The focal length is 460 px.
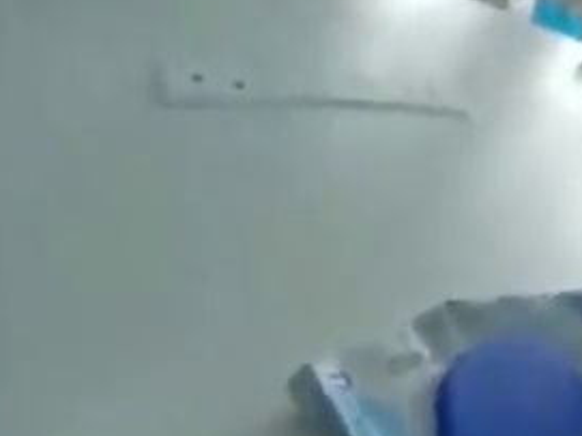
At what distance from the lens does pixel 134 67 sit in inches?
14.00

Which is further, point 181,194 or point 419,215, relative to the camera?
point 419,215

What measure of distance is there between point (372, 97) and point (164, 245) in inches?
9.75

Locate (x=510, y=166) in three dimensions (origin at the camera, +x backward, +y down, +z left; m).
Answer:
(-0.377, -0.052, -0.193)

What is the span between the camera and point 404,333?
0.200 metres

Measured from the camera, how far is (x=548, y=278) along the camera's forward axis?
0.276 metres

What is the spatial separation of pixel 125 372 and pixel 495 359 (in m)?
0.173

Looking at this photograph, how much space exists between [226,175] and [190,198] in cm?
3.1

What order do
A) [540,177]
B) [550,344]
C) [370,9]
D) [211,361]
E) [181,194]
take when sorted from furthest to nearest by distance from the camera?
[370,9] → [540,177] → [181,194] → [550,344] → [211,361]

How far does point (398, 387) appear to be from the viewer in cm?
18.0

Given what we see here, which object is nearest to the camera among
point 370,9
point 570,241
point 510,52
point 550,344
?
point 550,344

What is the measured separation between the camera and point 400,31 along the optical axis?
57.7 cm

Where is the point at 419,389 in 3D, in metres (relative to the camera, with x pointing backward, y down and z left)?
(-0.183, 0.075, -0.055)

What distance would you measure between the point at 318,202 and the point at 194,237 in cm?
8.0

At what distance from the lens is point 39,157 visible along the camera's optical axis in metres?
0.260

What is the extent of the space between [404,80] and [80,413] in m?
0.415

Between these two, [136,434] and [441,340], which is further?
[441,340]

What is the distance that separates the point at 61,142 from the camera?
272 mm

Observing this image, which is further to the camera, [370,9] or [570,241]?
[370,9]

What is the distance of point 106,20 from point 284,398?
1.396ft

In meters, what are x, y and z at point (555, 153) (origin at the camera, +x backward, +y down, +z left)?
(-0.432, -0.081, -0.278)

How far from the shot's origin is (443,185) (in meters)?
0.322

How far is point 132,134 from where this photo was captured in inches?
11.45
